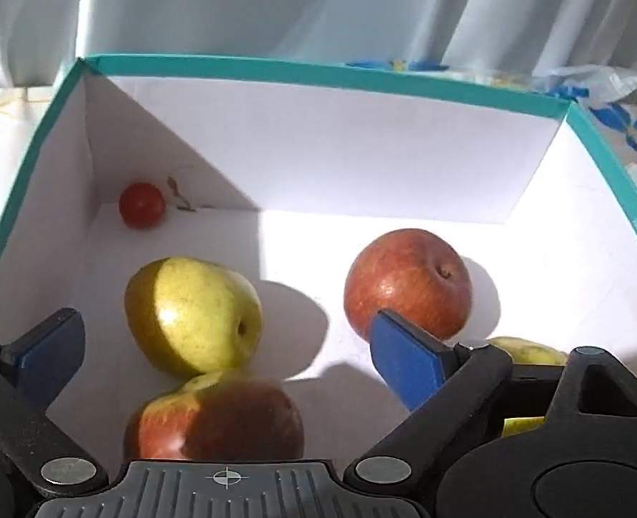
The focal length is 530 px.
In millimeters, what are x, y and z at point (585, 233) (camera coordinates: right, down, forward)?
(158, -10, 286)

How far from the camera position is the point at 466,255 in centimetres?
34.8

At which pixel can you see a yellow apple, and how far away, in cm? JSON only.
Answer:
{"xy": [196, 311], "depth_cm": 22.1}

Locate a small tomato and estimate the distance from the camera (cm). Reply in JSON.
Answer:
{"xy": [141, 206], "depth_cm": 29.8}

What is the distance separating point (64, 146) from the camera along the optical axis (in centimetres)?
23.0

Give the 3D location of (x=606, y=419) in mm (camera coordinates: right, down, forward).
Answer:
(47, 27, 75)

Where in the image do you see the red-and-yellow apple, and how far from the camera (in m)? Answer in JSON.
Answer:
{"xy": [217, 419], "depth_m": 0.180}

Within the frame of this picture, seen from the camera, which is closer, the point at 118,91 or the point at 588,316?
the point at 118,91

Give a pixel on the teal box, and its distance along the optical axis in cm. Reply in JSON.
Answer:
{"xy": [294, 67], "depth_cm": 25.8}

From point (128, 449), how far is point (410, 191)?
22.7cm

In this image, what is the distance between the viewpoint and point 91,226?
0.989ft

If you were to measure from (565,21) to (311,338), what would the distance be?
0.435 m

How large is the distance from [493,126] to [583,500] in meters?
0.272

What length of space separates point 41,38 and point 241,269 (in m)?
0.242

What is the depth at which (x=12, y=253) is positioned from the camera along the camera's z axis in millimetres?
174

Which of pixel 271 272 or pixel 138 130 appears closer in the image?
pixel 138 130

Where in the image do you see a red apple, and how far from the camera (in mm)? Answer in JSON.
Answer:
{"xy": [409, 283], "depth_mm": 254}

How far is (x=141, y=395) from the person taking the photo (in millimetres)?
249

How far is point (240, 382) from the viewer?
7.66 inches

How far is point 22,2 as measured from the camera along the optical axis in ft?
1.022

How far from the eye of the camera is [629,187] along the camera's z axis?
250 millimetres
